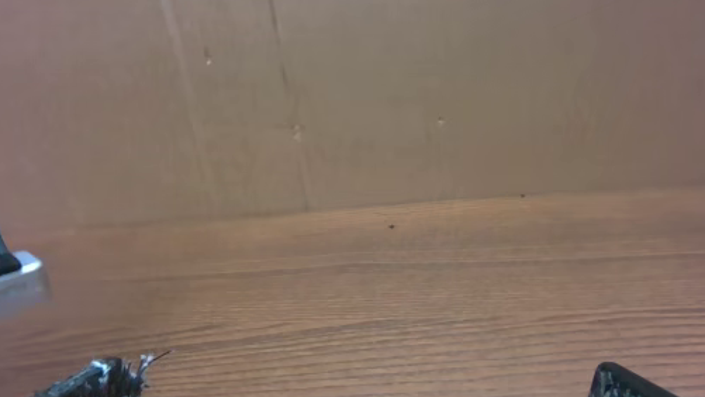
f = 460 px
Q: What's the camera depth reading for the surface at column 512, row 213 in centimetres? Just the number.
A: 56.2
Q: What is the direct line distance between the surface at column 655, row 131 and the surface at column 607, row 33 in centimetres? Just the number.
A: 13.9
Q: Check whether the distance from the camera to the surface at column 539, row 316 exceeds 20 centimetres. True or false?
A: true
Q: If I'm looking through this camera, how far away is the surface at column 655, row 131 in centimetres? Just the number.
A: 55.5
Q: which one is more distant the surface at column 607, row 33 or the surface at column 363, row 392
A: surface at column 607, row 33
